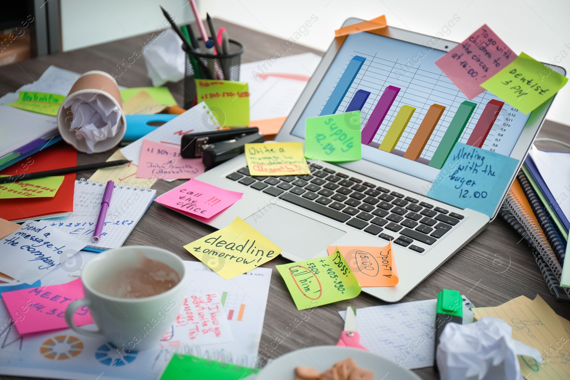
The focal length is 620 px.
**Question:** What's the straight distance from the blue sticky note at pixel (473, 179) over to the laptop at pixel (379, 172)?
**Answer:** The vector from the blue sticky note at pixel (473, 179) to the laptop at pixel (379, 172) has a length of 11.4 cm.

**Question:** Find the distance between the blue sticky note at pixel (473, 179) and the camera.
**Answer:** The camera sees the blue sticky note at pixel (473, 179) at a depth of 73.6 cm.

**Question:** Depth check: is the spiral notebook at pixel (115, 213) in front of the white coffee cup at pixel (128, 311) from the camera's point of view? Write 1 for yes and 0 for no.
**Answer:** 0

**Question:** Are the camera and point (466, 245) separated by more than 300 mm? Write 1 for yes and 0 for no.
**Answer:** 1

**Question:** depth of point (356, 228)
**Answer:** From the lens, point (356, 228) is about 68.8 cm away.

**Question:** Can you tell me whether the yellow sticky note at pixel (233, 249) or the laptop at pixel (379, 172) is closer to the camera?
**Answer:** In this photo, of the yellow sticky note at pixel (233, 249) and the laptop at pixel (379, 172), the one closer to the camera is the yellow sticky note.

